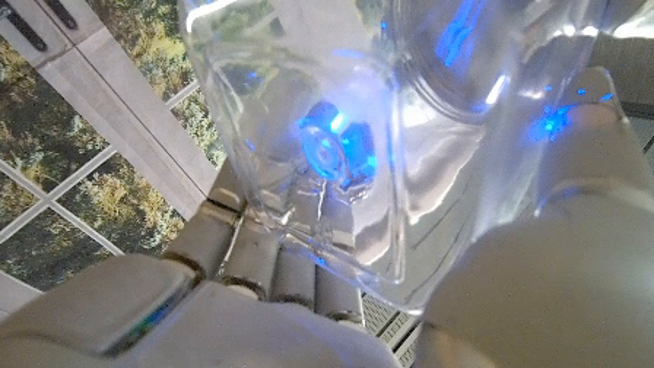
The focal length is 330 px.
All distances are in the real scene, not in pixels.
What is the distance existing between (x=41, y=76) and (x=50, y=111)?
0.041 m

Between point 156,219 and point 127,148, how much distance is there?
0.411 feet

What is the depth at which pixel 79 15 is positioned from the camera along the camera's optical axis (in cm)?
44.5

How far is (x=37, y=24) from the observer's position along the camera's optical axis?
0.423m

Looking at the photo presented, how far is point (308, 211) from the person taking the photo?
0.393 feet

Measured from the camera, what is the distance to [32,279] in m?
0.492

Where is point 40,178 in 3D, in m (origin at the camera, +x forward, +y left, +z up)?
(0.465, 0.410, 0.005)

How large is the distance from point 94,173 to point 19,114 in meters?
0.106

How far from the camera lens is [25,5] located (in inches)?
16.26

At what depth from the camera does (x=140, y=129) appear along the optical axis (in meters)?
0.523

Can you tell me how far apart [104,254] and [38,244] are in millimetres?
87

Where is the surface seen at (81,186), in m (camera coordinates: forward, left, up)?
(0.497, 0.376, -0.005)

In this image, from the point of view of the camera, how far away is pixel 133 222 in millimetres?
557

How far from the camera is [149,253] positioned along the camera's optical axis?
1.915 feet

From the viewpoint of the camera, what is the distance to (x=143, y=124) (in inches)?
20.62

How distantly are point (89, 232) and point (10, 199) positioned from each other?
0.342 feet

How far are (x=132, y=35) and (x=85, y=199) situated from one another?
0.779ft

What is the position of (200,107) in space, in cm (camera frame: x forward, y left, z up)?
(56.7, 21.3, 11.6)
